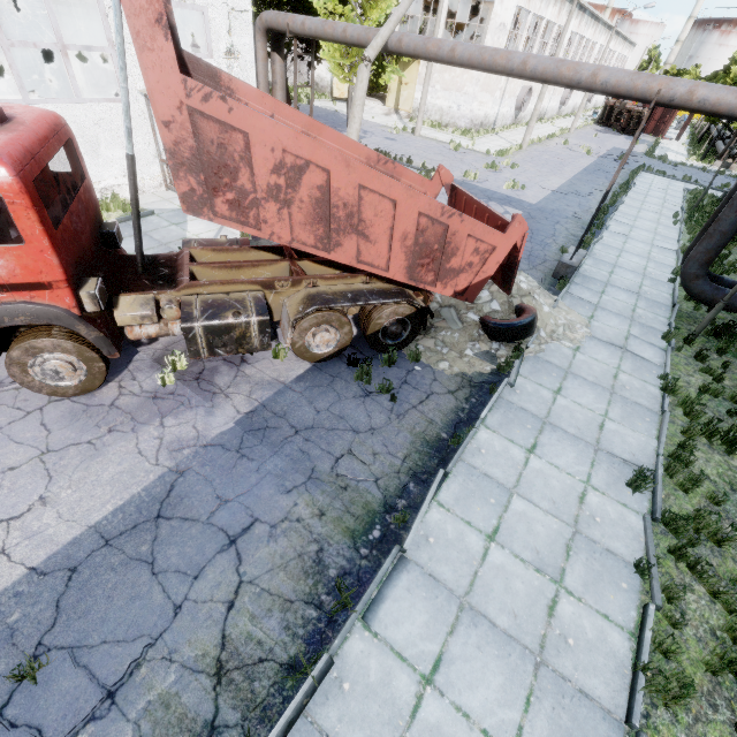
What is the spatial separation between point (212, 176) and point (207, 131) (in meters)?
0.49

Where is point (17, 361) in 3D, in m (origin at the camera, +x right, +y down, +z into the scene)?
(-5.30, -0.11, 5.57)

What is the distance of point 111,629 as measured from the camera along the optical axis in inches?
162

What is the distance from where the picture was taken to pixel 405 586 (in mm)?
4785

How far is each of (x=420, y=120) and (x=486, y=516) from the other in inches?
1161

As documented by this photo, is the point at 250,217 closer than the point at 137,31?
No

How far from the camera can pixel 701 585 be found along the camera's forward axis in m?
5.33

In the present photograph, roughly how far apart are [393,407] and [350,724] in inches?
177

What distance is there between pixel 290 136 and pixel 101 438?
17.5 ft

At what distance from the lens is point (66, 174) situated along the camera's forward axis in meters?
6.48

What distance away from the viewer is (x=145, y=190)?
43.2 ft

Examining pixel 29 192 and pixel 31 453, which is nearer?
pixel 29 192

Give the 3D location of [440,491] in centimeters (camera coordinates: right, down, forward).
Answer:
(116, 197, 593)

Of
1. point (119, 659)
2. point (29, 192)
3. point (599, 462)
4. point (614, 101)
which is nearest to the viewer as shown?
point (119, 659)

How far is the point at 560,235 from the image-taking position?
1551cm

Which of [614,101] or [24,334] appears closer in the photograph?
[24,334]

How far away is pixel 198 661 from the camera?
402 cm

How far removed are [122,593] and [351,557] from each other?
277 centimetres

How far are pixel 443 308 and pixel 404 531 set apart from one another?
5744 millimetres

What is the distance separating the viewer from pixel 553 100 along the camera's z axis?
44344 millimetres

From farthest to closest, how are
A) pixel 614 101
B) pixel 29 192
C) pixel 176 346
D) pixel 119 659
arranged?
pixel 614 101 → pixel 176 346 → pixel 29 192 → pixel 119 659

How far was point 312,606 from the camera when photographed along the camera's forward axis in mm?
4535

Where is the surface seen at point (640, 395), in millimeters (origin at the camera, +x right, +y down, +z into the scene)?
(6178, 614, 8359)
